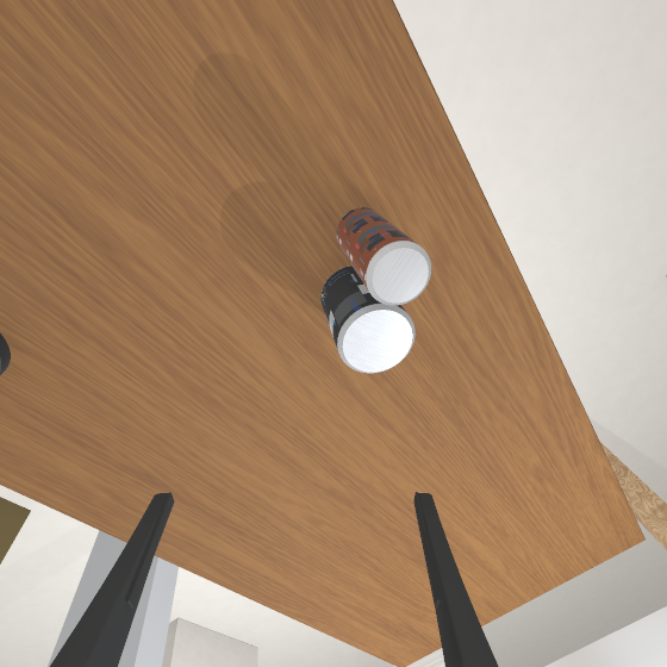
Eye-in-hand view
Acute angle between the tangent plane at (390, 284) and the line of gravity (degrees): 90 degrees
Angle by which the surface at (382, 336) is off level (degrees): 0 degrees
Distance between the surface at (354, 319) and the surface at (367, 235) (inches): 2.8 inches
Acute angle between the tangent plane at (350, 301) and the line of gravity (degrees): 0 degrees
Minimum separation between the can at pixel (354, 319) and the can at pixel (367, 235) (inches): 0.4 inches
